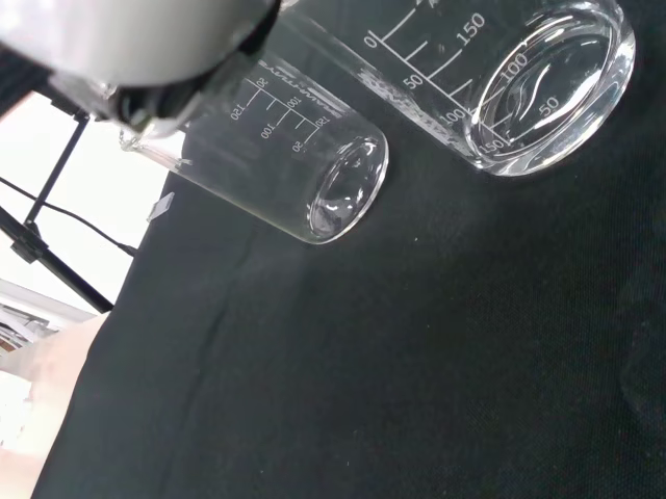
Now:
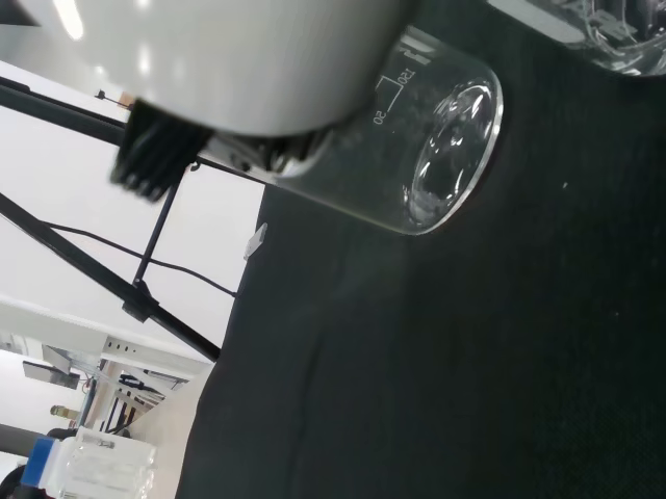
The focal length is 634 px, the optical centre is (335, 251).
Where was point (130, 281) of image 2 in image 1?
[21, 221]
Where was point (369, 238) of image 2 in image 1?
[274, 235]
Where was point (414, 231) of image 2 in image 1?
[313, 241]
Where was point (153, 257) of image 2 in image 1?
[47, 201]
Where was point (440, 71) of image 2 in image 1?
[347, 125]
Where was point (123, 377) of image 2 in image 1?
out of view
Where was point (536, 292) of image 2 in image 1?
[387, 304]
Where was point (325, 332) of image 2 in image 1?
[227, 304]
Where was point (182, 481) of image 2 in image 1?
[69, 414]
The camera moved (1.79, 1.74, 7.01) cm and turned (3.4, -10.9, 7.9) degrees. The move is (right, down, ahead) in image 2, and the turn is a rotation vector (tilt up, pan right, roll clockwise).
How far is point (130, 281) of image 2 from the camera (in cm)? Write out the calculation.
In image 1: (21, 221)
Lens distortion: small
With the camera's turn undone = (21, 221) rotated by (-3.4, 10.9, -7.9) degrees = (161, 292)
Disparity in x = 161 - 130 = 31 px
Pixels from centre = 161 - 335 = -174 px
Depth = (focal length * move right - pixels from centre * move ahead) / disparity = (634 * 1.79 - (-174) * 7.01) / 31 = (1134.86 - (-1219.74)) / 31 = 2354.6 / 31 = 76.0 cm
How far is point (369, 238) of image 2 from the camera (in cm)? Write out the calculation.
In image 1: (274, 235)
Lens distortion: small
With the camera's turn undone = (274, 235) rotated by (-3.4, 10.9, -7.9) degrees = (396, 273)
Disparity in y = 273 - 238 = 35 px
Pixels from centre = 273 - 251 = 22 px
Depth = (focal length * move down - pixels from centre * move ahead) / disparity = (634 * 1.74 - 22 * 7.01) / 35 = (1103.16 - 154.22) / 35 = 948.94 / 35 = 27.1 cm
